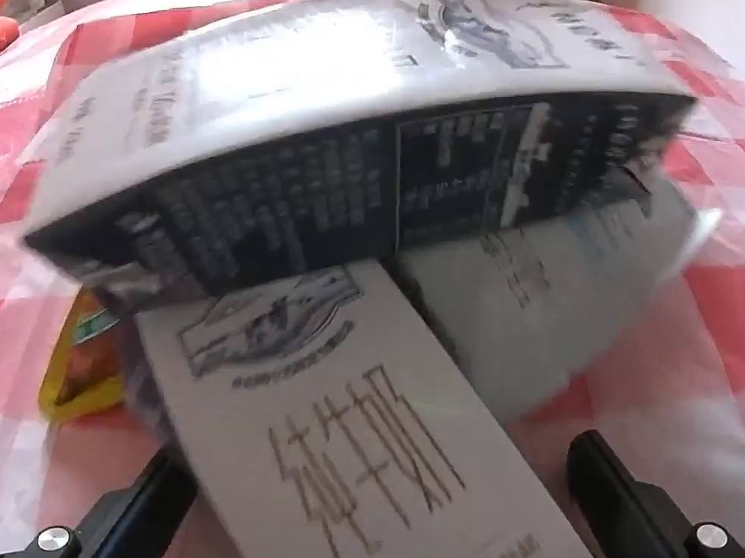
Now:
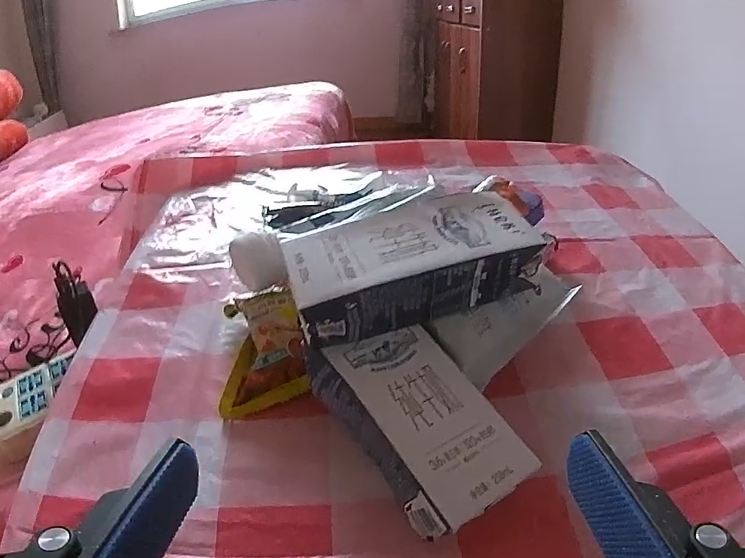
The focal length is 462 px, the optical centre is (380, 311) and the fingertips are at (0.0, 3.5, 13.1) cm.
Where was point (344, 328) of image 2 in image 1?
[151, 277]
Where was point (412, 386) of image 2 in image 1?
[333, 432]
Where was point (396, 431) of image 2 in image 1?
out of view
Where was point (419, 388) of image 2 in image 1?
[353, 439]
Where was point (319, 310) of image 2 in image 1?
[61, 239]
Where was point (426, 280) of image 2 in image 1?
[373, 147]
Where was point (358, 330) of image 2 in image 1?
[193, 279]
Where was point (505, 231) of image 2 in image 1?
[599, 53]
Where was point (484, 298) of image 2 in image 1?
[537, 209]
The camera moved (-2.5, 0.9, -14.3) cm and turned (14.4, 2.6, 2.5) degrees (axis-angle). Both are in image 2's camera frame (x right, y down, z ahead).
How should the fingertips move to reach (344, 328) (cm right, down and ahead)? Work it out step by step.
Same point in image 1: (151, 277)
Lens distortion: large, but it mostly cancels out here
With the camera's turn undone = (151, 277) rotated by (-14.4, -2.6, -2.5) degrees = (121, 406)
Shift in x = 121 - 344 = -223 px
Pixels from centre = 121 - 380 = -259 px
Depth = (focal length * move right - pixels from centre * move ahead) / shift = (462 * (-2.5) - (-259) * (-14.3)) / (-223) = (-1155 - 3703.7) / (-223) = -4858.7 / (-223) = 21.8 cm
Right of the camera = (x - centre x) * depth / focal length = (344 - 380) * 21.8 / 462 = -1.7 cm
Down from the camera = (y - centre y) * depth / focal length = (328 - 311) * 21.8 / 462 = 0.8 cm
From the fingertips = (right, down, depth) - fingertips = (-1.7, 0.8, 21.8) - (0.0, 3.5, 13.1) = (-1.7, -2.7, 8.7) cm
Between the fingers? no
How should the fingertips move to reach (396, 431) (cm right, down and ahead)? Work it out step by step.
Same point in image 1: out of view, so can't triangulate
Depth ≈ 19.4 cm
Right of the camera ≈ 0.7 cm
Down from the camera ≈ 5.2 cm
From the fingertips = (right, down, depth) - fingertips = (0.7, 5.2, 19.4) - (0.0, 3.5, 13.1) = (0.7, 1.7, 6.3) cm
Between the fingers? no
